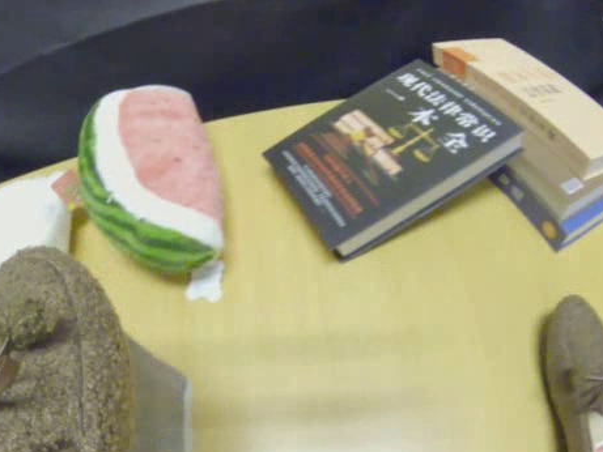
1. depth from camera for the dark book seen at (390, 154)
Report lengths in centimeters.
around 43.9 centimeters
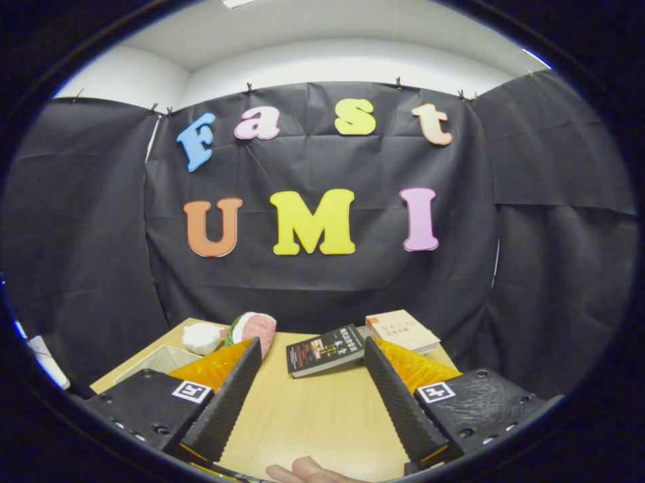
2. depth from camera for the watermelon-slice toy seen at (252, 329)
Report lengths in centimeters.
around 66.0 centimeters
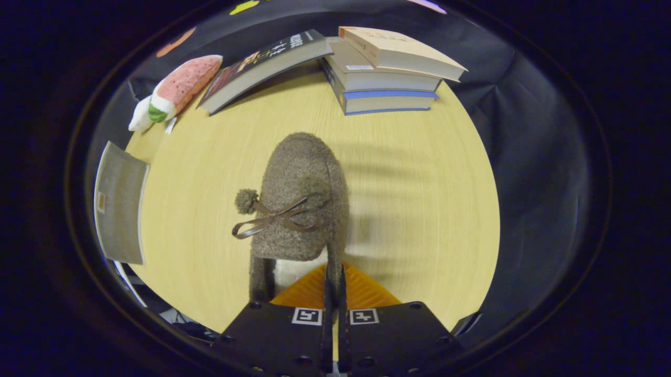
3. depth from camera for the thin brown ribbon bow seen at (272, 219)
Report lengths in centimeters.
around 10.7 centimeters
